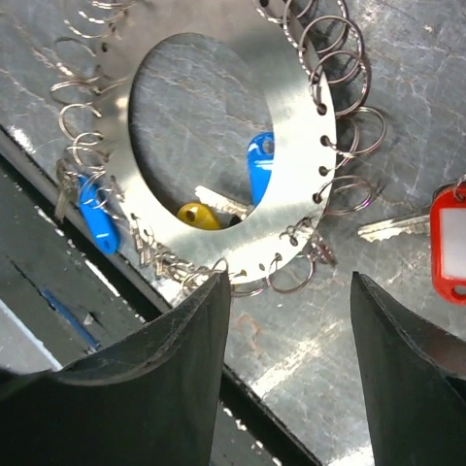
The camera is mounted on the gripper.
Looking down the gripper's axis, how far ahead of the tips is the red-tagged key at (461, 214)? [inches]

That'd be 0.8 in.

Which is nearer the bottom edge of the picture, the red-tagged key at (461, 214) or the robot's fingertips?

The robot's fingertips are nearer the bottom of the picture than the red-tagged key at (461, 214).

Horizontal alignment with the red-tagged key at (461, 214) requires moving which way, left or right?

Right, I think.

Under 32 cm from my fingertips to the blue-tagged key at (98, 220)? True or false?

true

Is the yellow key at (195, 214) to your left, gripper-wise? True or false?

true

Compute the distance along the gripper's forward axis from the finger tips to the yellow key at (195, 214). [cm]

Roughly 6.2 cm.

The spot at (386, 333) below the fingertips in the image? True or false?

True.

